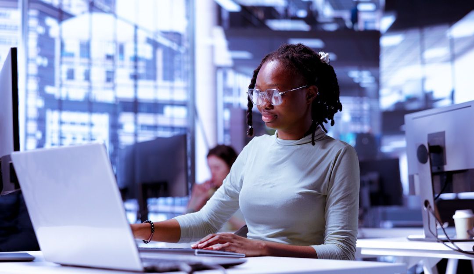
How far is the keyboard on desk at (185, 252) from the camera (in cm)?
113.4
